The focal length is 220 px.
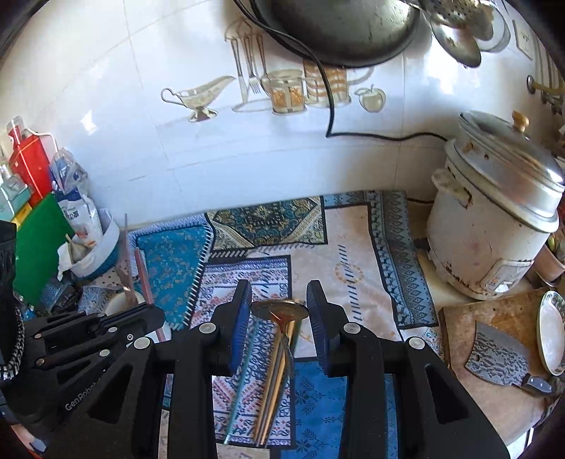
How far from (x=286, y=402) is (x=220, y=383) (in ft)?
0.320

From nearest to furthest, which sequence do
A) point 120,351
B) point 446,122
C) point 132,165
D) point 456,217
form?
point 120,351
point 456,217
point 446,122
point 132,165

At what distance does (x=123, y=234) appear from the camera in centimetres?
49.1

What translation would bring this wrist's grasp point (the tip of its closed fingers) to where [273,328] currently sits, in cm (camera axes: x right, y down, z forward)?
(-0.6, 10.7, 17.8)

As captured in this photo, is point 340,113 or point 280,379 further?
point 340,113

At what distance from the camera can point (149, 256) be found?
461 mm

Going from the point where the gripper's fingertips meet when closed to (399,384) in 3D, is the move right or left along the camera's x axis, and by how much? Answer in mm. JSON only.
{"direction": "right", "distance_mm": 45}

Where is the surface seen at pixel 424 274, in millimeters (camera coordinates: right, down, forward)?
(271, 76, 326)

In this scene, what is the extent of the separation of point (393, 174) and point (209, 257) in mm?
405

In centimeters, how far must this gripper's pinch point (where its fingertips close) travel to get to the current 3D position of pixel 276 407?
21.5

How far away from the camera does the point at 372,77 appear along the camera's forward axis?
0.822 ft

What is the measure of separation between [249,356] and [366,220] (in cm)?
32.6

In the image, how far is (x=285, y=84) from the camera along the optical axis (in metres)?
0.276

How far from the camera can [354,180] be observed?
0.388m

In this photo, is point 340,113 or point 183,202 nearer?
point 340,113

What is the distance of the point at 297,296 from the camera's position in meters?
0.344

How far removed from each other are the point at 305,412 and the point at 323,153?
1.321 feet

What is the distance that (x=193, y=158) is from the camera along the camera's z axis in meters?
0.370

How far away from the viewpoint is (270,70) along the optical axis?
0.851ft

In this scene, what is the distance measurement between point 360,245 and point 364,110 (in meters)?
0.250

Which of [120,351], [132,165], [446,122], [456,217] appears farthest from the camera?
[132,165]

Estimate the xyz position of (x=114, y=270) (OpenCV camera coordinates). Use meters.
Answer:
(-0.397, 0.091, 0.423)

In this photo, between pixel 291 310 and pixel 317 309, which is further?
pixel 291 310

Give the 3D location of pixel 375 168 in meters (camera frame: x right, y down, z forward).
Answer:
(0.185, -0.122, 0.366)

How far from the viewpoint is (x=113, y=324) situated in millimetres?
109

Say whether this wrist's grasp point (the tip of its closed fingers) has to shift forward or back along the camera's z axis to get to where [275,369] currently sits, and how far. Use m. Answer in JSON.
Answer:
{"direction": "forward", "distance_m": 0.131}

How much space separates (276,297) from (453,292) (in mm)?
324
